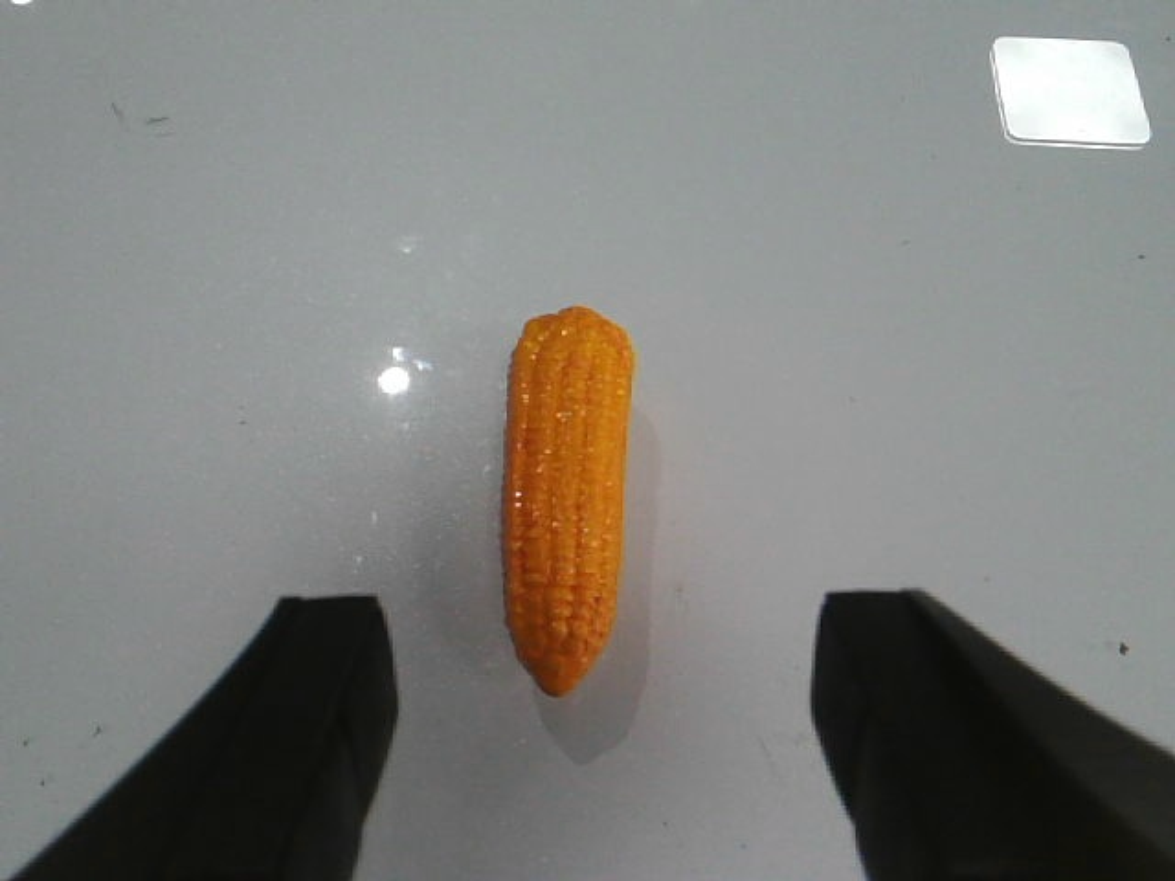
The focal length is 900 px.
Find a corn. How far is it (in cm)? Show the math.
Pixel: (573, 356)
Opposite edges: (550, 694), (575, 308)
Size in pixels = sqrt((575 - 550)^2 + (694 - 308)^2) = 387 px
Actual size: about 13.5 cm
Depth = focal length * actual size / size in pixels = 900 * 13.5 / 387 = 31.4 cm
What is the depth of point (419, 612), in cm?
31.9
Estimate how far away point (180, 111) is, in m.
0.44
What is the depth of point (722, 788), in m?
0.29
